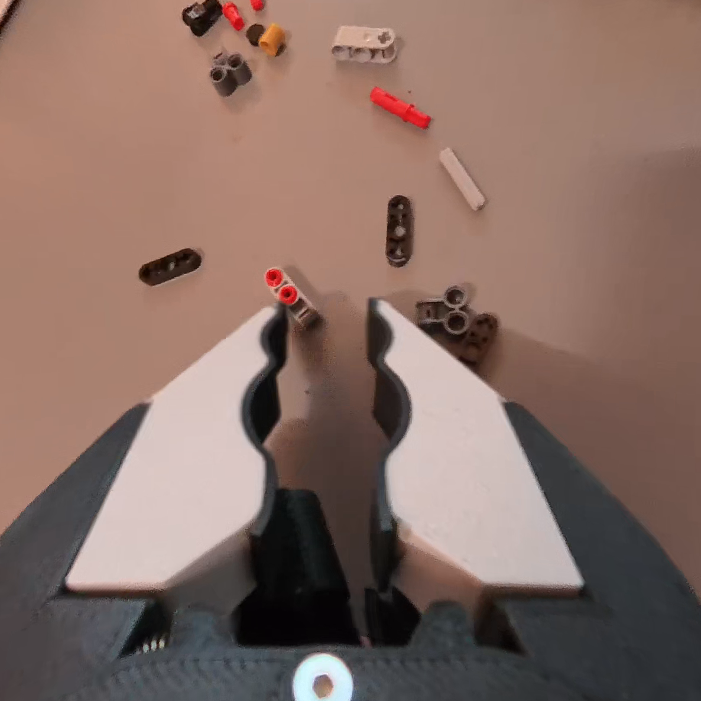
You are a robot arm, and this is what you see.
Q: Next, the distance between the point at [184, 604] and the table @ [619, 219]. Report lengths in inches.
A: 6.0in.
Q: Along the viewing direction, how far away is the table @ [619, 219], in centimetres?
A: 14.8cm.
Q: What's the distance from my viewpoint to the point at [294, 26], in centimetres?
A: 18.4cm.
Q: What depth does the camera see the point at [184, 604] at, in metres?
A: 0.061m.
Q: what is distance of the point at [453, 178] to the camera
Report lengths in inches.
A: 6.2in.
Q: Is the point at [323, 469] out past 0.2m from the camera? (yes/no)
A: No.
